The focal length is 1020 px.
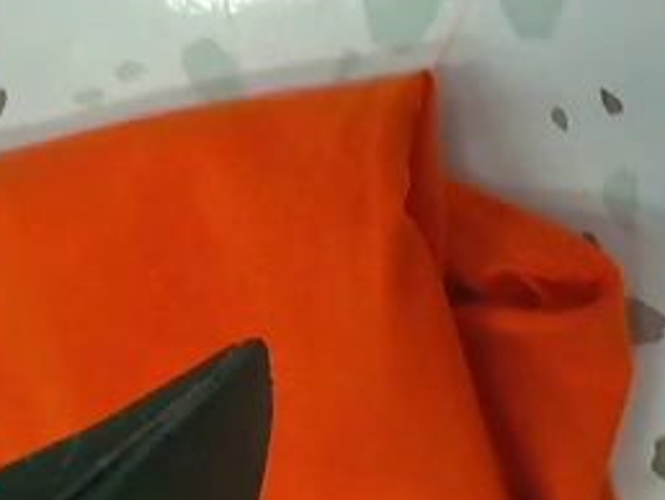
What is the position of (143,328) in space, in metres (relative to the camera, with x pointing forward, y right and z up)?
(0.240, -0.041, -0.018)

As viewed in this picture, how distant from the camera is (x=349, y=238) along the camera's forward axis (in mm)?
207

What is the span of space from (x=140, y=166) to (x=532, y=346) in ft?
0.313

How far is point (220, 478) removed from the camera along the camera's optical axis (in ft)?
0.418

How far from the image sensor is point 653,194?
8.27 inches

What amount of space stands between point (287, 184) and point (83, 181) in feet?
0.183

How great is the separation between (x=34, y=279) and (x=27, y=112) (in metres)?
0.051

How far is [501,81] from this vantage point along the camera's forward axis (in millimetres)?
218

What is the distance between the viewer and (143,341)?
241 millimetres

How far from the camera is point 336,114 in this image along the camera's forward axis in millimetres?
214

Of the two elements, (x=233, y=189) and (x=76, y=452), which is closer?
(x=76, y=452)

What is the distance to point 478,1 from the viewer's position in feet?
0.705

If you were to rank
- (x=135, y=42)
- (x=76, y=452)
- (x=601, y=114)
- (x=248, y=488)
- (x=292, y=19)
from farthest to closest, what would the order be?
1. (x=135, y=42)
2. (x=292, y=19)
3. (x=601, y=114)
4. (x=248, y=488)
5. (x=76, y=452)

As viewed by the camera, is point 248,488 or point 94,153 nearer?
point 248,488

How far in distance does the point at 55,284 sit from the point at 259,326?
0.178 ft

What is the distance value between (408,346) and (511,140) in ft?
0.168

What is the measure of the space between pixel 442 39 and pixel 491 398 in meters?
0.079

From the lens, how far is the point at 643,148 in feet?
0.683

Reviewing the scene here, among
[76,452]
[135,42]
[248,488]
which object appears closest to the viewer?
[76,452]

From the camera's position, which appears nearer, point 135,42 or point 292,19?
point 292,19

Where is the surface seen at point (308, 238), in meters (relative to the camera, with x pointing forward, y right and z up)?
(0.212, -0.004, 0.002)

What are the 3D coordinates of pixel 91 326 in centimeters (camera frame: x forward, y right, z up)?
(24.7, -5.4, -1.7)

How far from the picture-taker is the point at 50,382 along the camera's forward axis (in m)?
0.257
